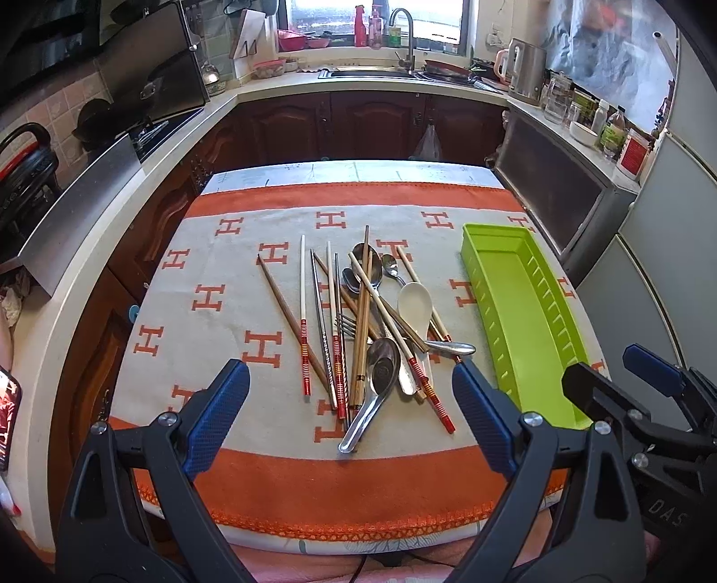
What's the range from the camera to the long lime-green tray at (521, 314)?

about 12.4in

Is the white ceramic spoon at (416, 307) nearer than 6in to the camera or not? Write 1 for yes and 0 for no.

0

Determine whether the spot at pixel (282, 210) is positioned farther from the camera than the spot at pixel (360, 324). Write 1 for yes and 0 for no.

1

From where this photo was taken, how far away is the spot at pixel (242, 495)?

about 7.5in

